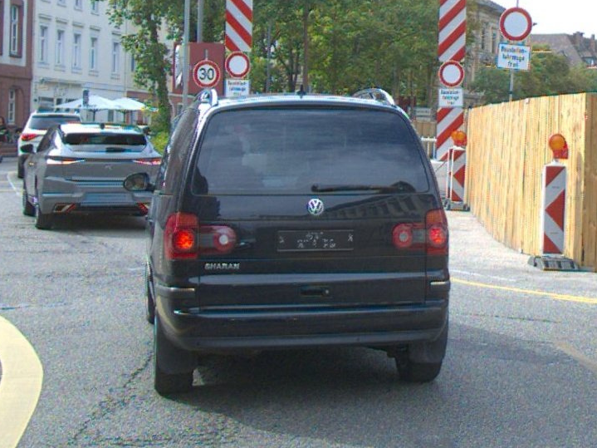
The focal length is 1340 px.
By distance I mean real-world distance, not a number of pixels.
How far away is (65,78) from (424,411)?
229 feet

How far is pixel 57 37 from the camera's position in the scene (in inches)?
2921

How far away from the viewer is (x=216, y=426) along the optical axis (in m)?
7.36

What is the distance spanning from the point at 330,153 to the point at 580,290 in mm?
6542

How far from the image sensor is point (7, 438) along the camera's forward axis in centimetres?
705

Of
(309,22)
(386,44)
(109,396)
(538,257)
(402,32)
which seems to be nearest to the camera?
(109,396)

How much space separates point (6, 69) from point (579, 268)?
55408 millimetres

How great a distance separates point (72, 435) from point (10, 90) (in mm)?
62847

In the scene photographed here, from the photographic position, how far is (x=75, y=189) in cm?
1868

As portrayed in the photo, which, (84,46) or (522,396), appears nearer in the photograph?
(522,396)

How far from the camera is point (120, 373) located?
8993 millimetres

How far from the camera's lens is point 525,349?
31.2 ft

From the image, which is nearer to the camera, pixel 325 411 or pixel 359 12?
pixel 325 411

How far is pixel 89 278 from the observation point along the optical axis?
46.6 ft

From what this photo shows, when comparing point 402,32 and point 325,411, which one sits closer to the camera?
point 325,411

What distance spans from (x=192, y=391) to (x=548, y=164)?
8.79m

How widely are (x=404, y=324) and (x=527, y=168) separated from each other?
429 inches

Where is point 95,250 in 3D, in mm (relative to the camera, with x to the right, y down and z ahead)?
(-2458, 294, 16899)

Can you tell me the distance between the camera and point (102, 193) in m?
18.8

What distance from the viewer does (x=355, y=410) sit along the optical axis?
24.9ft

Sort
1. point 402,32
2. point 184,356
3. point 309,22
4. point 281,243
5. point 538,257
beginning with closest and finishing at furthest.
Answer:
point 281,243 → point 184,356 → point 538,257 → point 309,22 → point 402,32

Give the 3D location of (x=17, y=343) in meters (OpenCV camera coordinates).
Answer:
(-2.04, 0.83, 10.28)

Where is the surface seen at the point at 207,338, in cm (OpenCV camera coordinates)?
(-47, 57, 726)
